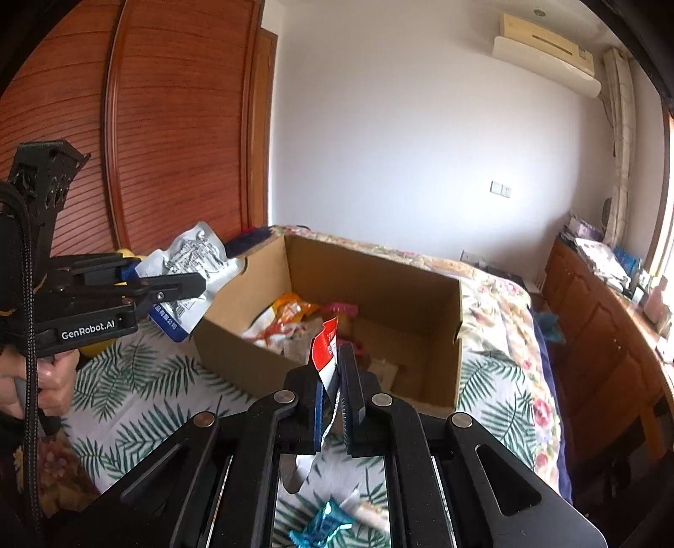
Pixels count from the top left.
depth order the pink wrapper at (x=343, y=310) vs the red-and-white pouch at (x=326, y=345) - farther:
The pink wrapper
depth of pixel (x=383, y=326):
44.5cm
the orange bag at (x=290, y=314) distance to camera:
43.4cm
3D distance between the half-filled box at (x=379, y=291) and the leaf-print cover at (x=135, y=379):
41.6cm
